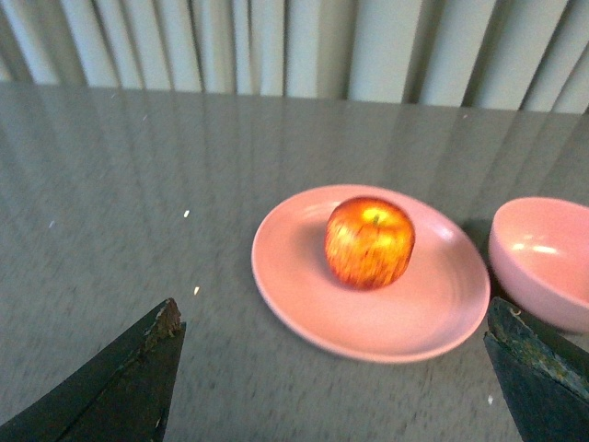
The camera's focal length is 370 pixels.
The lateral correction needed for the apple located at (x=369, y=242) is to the right.
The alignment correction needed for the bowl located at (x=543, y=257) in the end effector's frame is 227 mm right and 128 mm down.
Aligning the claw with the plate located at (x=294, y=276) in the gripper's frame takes 8 mm left and 124 mm down.
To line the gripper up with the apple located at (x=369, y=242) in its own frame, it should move 45 mm right and 72 mm down.
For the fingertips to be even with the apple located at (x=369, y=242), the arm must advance 144 mm.
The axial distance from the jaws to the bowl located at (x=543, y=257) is 205 mm.
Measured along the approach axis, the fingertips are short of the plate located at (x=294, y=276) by 173 mm.
